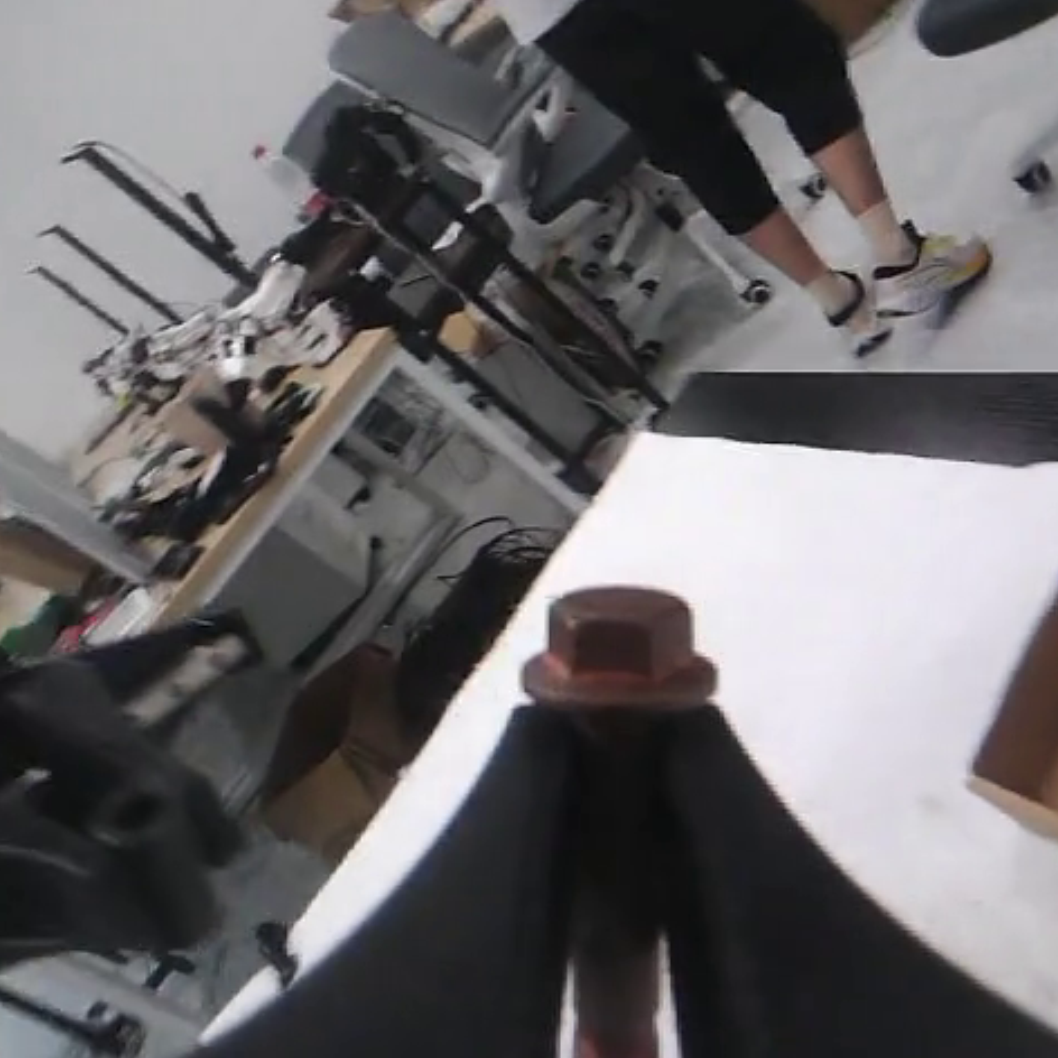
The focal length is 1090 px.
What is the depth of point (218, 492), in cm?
192.1
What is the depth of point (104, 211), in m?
4.269
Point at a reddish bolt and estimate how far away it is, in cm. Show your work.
Pixel: (619, 639)
Opposite edges: (618, 588), (618, 704)
Size in pixels = 704 - 588 = 116 px
Real size: about 1.2 cm
Depth = focal length * real size / size in pixels = 1090 * 1.2 / 116 = 11.3 cm
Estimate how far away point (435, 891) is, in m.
0.079
